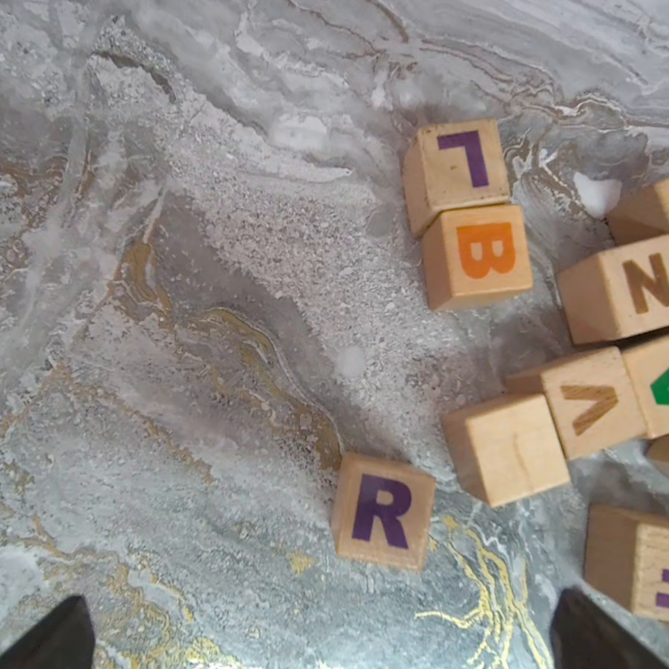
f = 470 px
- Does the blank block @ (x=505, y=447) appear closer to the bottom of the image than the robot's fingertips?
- No.
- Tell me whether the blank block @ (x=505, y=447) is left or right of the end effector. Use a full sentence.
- From the hand's current position, the blank block @ (x=505, y=447) is to the right.
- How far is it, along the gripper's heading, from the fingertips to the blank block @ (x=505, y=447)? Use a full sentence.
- Only counting the approach direction, the blank block @ (x=505, y=447) is forward of the fingertip plane by 6.5 cm.
